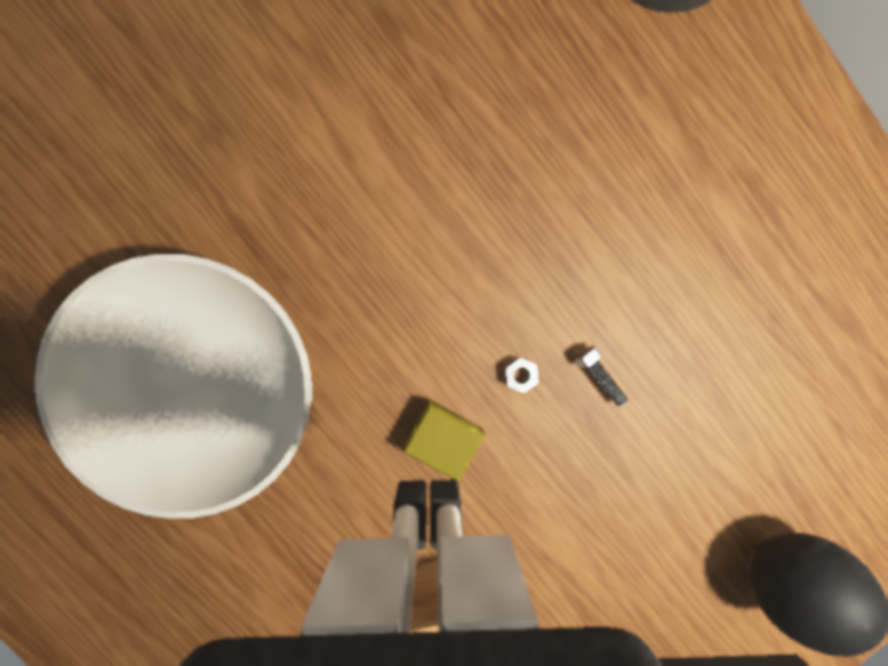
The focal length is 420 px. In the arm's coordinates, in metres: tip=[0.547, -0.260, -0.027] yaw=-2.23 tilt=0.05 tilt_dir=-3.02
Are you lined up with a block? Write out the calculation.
Block: pixel (443, 439)
Where the gripper would land: (426, 436)
Offset right in the image ≈ 0.009 m
Offset up in the image ≈ -0.003 m
Image right, in the arm's axes = (cos(yaw), sin(yaw)) = (cos(-2.23), sin(-2.23)) = (-0.612, -0.790)
Image up, in the arm's axes = (-sin(yaw), cos(yaw)) = (0.790, -0.612)
Move = offset right * image right + offset up * image up = 0.009 * (-0.612, -0.790) + (-0.003) * (0.790, -0.612) = (-0.008, -0.005) m
Target = tip + move = (0.547, -0.260) + (-0.008, -0.005) = (0.539, -0.265) m
Length of the move = sqrt((-0.008)^2 + (-0.005)^2) = 0.009 m
Lined up (within 0.02 m)? 0.009 < 0.02, so yes
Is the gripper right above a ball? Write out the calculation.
Ball: pixel (819, 594)
Where the gripper would land: (426, 436)
Offset right in the image ≈ 0.190 m
Offset up in the image ≈ -0.075 m
Image right, in the arm's axes = (cos(yaw), sin(yaw)) = (cos(-2.23), sin(-2.23)) = (-0.612, -0.790)
Image up, in the arm's axes = (-sin(yaw), cos(yaw)) = (0.790, -0.612)
Move = offset right * image right + offset up * image up = 0.190 * (-0.612, -0.790) + (-0.075) * (0.790, -0.612) = (-0.176, -0.104) m
Target = tip + move = (0.547, -0.260) + (-0.176, -0.104) = (0.371, -0.364) m
Length of the move = sqrt((-0.176)^2 + (-0.104)^2) = 0.204 m
Lined up (within 0.02 m)? 0.204 >= 0.02, so no
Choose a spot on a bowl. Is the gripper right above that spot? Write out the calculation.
Bowl: pixel (172, 385)
Where the gripper would land: (426, 436)
Offset right in the image ≈ -0.134 m
Offset up in the image ≈ 0.028 m
Image right, in the arm's axes = (cos(yaw), sin(yaw)) = (cos(-2.23), sin(-2.23)) = (-0.612, -0.790)
Image up, in the arm's axes = (-sin(yaw), cos(yaw)) = (0.790, -0.612)
Move = offset right * image right + offset up * image up = -0.134 * (-0.612, -0.790) + 0.028 * (0.790, -0.612) = (0.104, 0.089) m
Target = tip + move = (0.547, -0.260) + (0.104, 0.089) = (0.651, -0.171) m
Length of the move = sqrt(0.104^2 + 0.089^2) = 0.137 m
Lined up (within 0.02 m)? 0.137 >= 0.02, so no
